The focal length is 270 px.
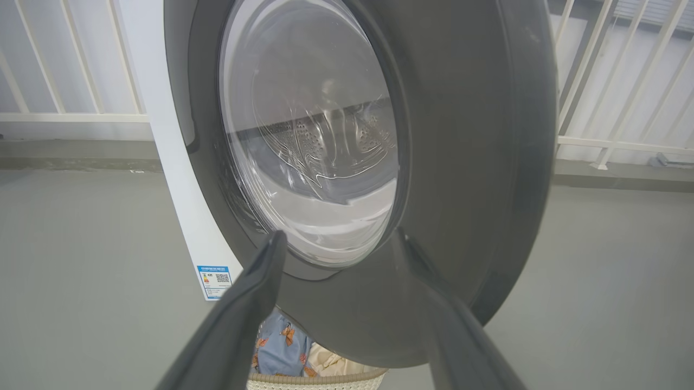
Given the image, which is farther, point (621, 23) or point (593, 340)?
point (621, 23)

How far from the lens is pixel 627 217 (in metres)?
1.132

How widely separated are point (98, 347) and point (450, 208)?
74.3 centimetres

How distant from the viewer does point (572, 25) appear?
111.7 centimetres

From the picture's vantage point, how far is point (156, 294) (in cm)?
64.4

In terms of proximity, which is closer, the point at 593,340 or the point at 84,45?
the point at 593,340

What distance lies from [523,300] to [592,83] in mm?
1230

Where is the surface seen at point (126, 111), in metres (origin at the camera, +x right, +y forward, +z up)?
(-0.977, 1.167, 0.347)

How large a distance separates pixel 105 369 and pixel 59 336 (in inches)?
6.18

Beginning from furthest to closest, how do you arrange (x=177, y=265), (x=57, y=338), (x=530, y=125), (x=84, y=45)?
(x=84, y=45) → (x=177, y=265) → (x=57, y=338) → (x=530, y=125)

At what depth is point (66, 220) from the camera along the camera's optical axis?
0.869 meters

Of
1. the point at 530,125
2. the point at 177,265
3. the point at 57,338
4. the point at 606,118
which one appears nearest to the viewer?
the point at 530,125

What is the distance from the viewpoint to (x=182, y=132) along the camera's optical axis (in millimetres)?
413

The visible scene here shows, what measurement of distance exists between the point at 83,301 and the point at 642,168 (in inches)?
98.65

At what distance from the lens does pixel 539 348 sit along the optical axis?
1.883 feet

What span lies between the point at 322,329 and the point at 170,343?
43.6cm

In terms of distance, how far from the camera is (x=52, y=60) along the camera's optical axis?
1022 millimetres

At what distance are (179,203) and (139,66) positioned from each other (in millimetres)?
237

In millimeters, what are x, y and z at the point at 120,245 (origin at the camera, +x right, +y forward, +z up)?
(-675, 786, -171)

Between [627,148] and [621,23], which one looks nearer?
[621,23]

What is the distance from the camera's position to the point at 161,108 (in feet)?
1.338

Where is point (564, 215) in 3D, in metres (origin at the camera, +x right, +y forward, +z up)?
(0.949, 1.121, -0.116)

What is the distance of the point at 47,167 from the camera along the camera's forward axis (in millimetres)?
1160
